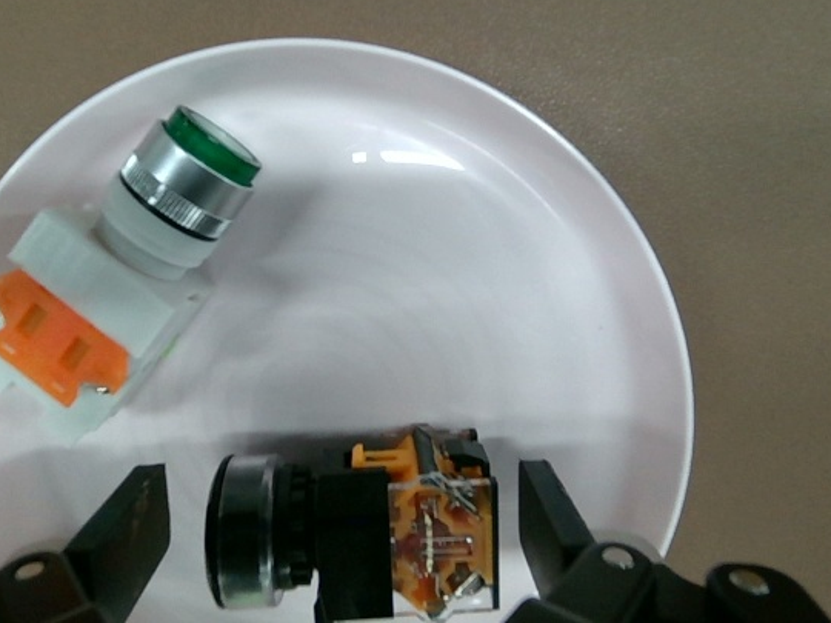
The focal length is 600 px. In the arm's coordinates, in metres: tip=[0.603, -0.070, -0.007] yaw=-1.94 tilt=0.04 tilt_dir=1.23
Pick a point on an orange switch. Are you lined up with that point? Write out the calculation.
Orange switch: at (365, 531)
Where the gripper would land: (342, 472)
Error right in the image ~ 0.009 m
Error up in the image ~ 0.000 m
Image right, in the arm's axes = (cos(yaw), sin(yaw)) = (cos(-1.94), sin(-1.94)) = (-0.361, -0.933)
Image up, in the arm's axes = (-sin(yaw), cos(yaw)) = (0.933, -0.361)
Move = error right * image right + error up * image up = 0.009 * (-0.361, -0.933) + 0.000 * (0.933, -0.361) = (-0.003, -0.008) m
New position = tip + move = (0.603, -0.070) + (-0.003, -0.008) = (0.600, -0.078) m
Distance to move = sqrt((-0.003)**2 + (-0.008)**2) = 0.009 m
Lined up (within 0.02 m)? 0.009 < 0.02, so yes
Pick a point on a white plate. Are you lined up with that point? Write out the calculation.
White plate: at (502, 271)
Where the gripper would land: (342, 472)
Error right in the image ~ 0.043 m
Error up in the image ~ 0.056 m
Image right, in the arm's axes = (cos(yaw), sin(yaw)) = (cos(-1.94), sin(-1.94)) = (-0.361, -0.933)
Image up, in the arm's axes = (-sin(yaw), cos(yaw)) = (0.933, -0.361)
Move = error right * image right + error up * image up = 0.043 * (-0.361, -0.933) + 0.056 * (0.933, -0.361) = (0.037, -0.060) m
New position = tip + move = (0.603, -0.070) + (0.037, -0.060) = (0.640, -0.130) m
Distance to move = sqrt(0.037**2 + (-0.060)**2) = 0.070 m
Lined up (within 0.02 m)? 0.070 >= 0.02, so no
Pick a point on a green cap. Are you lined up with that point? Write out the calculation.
Green cap: at (213, 146)
Where the gripper would land: (342, 472)
Error right in the image ~ -0.024 m
Error up in the image ~ 0.087 m
Image right, in the arm's axes = (cos(yaw), sin(yaw)) = (cos(-1.94), sin(-1.94)) = (-0.361, -0.933)
Image up, in the arm's axes = (-sin(yaw), cos(yaw)) = (0.933, -0.361)
Move = error right * image right + error up * image up = -0.024 * (-0.361, -0.933) + 0.087 * (0.933, -0.361) = (0.090, -0.009) m
New position = tip + move = (0.603, -0.070) + (0.090, -0.009) = (0.693, -0.079) m
Distance to move = sqrt(0.090**2 + (-0.009)**2) = 0.090 m
Lined up (within 0.02 m)? 0.090 >= 0.02, so no
